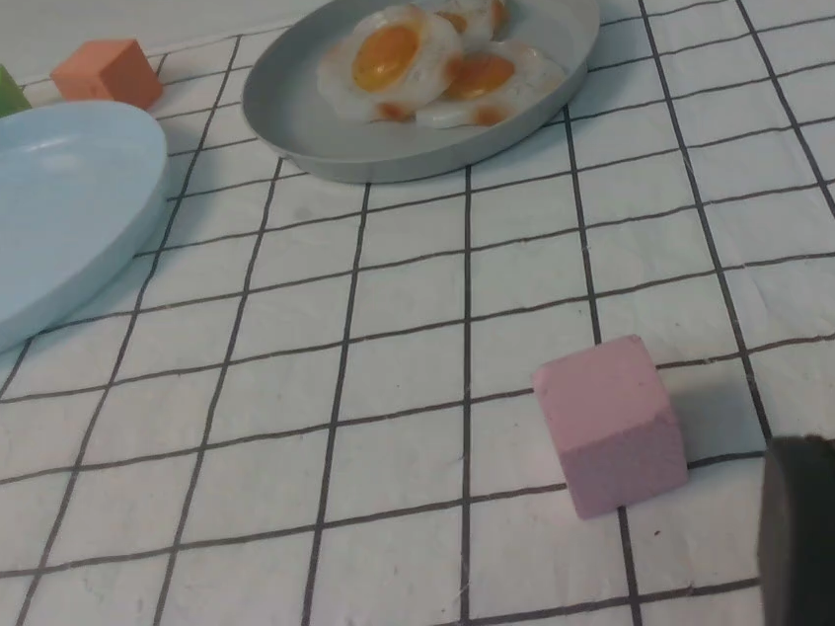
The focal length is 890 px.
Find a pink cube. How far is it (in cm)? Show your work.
Pixel: (596, 387)
Endpoints: (586, 350), (639, 501)
Span in the image = √((639 − 586)² + (501 − 350)²) = 160 px
Actual span ≈ 4.7 cm
Distance = focal length × actual span / span in the image = 890 × 4.7 / 160 = 26.1 cm
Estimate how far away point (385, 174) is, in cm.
40.9
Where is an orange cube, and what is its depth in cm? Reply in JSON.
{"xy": [106, 71], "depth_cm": 48.6}
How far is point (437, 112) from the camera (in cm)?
43.3
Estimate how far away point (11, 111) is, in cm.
51.0
